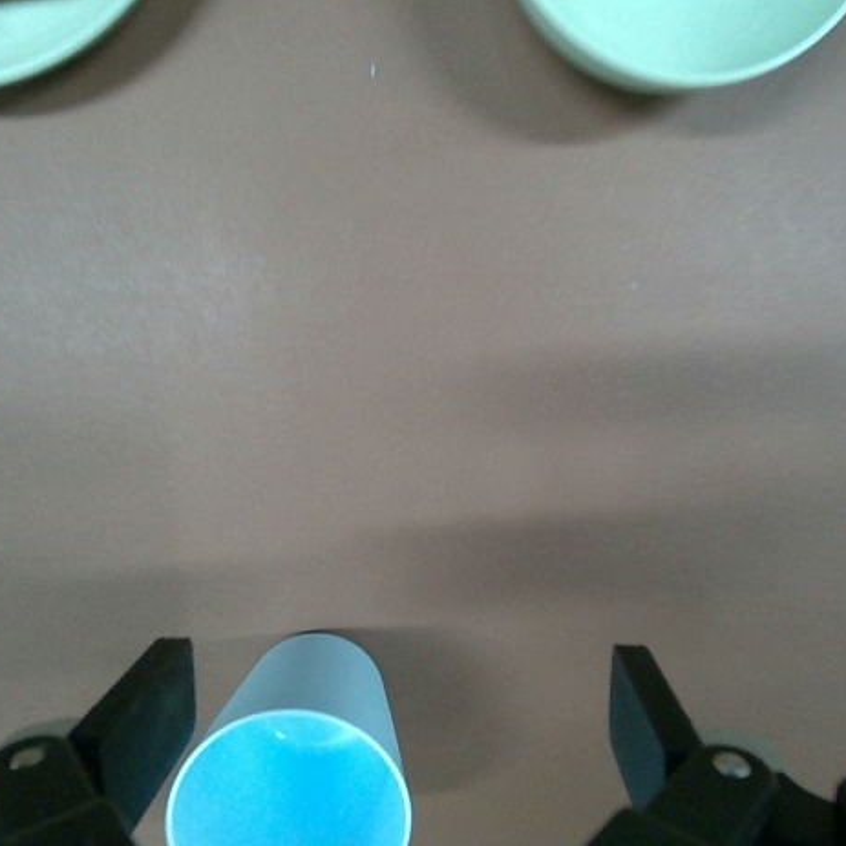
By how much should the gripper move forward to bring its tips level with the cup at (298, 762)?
4.7in.

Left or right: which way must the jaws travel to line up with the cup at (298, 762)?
That's left.

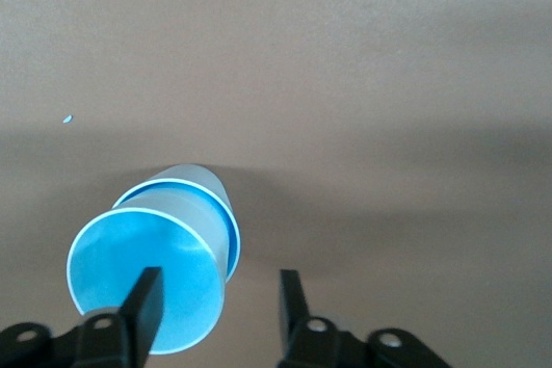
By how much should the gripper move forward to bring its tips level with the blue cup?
0.9in.

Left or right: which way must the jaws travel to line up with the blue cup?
That's left.

